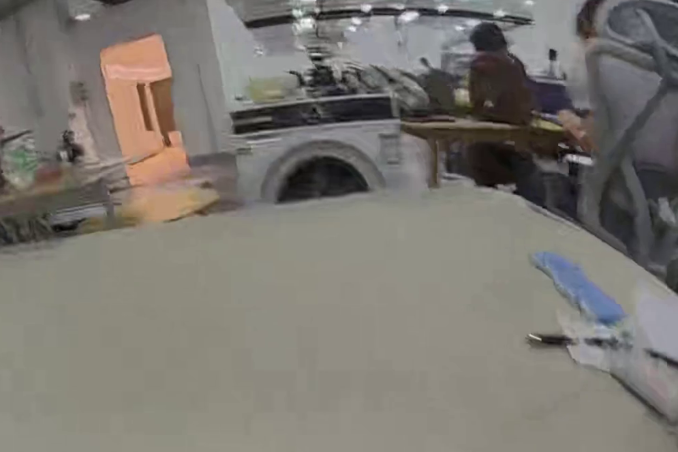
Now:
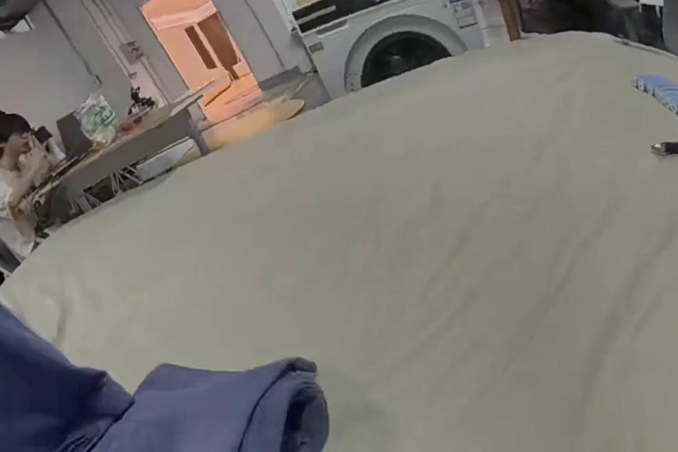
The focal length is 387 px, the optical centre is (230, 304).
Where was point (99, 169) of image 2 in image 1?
[9, 210]
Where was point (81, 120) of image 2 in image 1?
[3, 157]
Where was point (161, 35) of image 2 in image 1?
[110, 85]
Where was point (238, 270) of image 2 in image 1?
[107, 379]
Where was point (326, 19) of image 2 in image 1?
[260, 127]
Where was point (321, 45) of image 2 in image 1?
[249, 150]
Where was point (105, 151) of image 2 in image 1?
[18, 196]
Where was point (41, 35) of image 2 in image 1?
[3, 47]
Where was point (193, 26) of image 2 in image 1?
[144, 84]
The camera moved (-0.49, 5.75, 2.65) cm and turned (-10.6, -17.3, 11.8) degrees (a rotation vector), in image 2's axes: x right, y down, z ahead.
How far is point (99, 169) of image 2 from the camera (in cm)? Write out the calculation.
In image 1: (9, 210)
Lens distortion: too large to triangulate
Depth: about 141.7 cm
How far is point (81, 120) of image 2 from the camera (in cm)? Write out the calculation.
In image 1: (3, 157)
Lens distortion: too large to triangulate
Depth: about 123.3 cm
